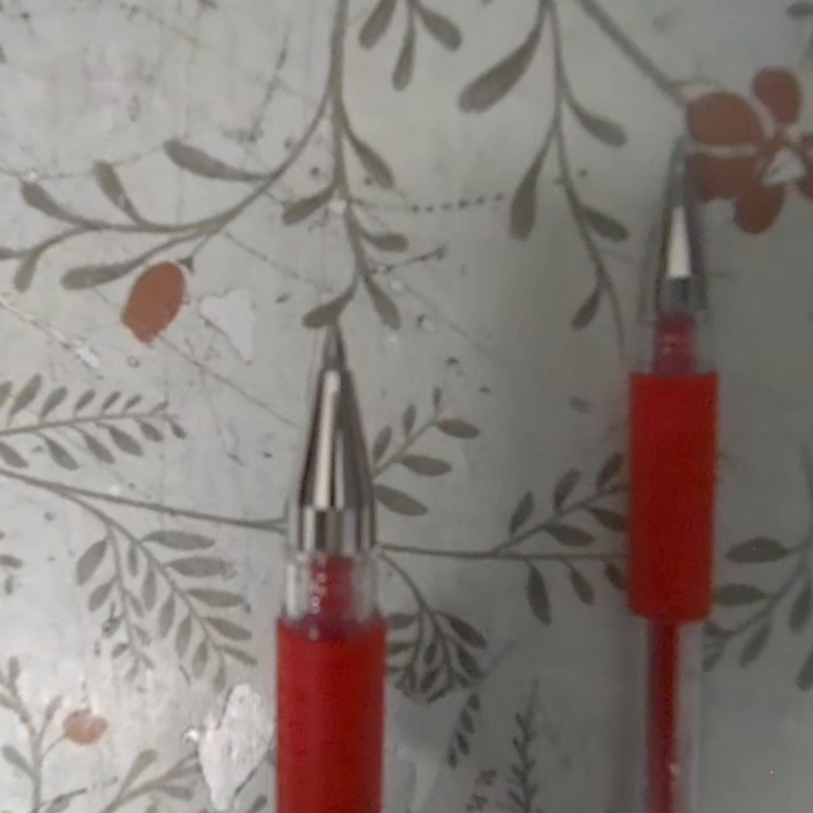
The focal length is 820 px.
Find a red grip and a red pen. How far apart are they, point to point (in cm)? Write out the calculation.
Red grip: at (672, 403), depth ≈ 10.2 cm
Red pen: at (345, 724), depth ≈ 7.5 cm
Offset across the image ≈ 5.0 cm
Depth offset = 10.2 − 7.5 = 2.7 cm
Total distance = √(offset across the image² + depth offset²) = √(5.0² + 2.7²) = 5.7 cm
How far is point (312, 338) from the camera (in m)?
0.113
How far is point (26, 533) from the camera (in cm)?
12.2
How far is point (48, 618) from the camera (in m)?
0.123
